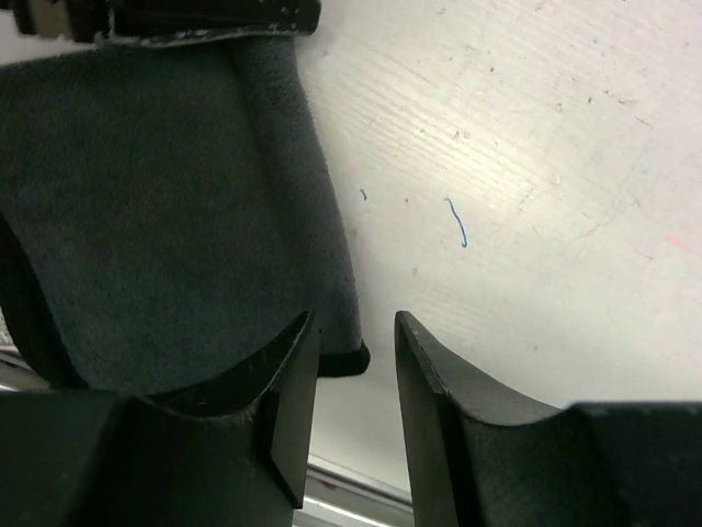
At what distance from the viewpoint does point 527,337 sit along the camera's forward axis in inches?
8.25

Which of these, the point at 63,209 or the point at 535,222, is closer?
the point at 63,209

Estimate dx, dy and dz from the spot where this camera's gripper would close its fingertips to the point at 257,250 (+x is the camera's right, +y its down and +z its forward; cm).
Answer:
(-4.2, -2.6, 3.4)

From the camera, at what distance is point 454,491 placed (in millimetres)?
63

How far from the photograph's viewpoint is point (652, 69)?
0.19 metres

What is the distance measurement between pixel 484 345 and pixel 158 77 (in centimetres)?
18.2

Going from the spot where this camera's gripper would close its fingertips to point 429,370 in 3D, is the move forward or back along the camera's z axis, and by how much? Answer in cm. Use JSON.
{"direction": "back", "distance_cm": 5.7}

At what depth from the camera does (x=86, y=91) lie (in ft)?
0.53

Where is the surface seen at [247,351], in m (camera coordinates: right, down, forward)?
(-0.050, 0.036, 0.193)

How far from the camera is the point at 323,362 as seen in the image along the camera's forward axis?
19.2 centimetres

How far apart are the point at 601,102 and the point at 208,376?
0.21 metres

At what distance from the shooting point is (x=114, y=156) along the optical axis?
0.17 meters

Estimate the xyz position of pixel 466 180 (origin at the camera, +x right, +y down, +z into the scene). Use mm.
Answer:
(48, -40, 194)

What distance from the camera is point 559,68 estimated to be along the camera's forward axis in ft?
0.61

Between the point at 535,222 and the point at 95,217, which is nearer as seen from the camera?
the point at 95,217

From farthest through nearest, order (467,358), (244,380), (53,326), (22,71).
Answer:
1. (467,358)
2. (53,326)
3. (22,71)
4. (244,380)

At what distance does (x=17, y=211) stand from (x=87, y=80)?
57mm

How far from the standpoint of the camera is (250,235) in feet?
0.60

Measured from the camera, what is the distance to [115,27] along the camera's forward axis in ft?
0.38

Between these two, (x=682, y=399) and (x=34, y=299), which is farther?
(x=682, y=399)

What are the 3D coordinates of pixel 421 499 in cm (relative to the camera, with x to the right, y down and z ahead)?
(1.3, 4.8, 9.1)

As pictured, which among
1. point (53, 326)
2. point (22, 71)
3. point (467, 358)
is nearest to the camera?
point (22, 71)

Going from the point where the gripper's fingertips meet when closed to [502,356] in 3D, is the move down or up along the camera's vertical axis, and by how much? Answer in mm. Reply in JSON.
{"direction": "down", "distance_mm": 24}

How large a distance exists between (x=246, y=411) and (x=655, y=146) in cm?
21.4

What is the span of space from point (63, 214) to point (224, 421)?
161 millimetres

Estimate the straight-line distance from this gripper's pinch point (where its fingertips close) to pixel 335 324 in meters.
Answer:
0.04

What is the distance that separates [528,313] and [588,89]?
0.10 m
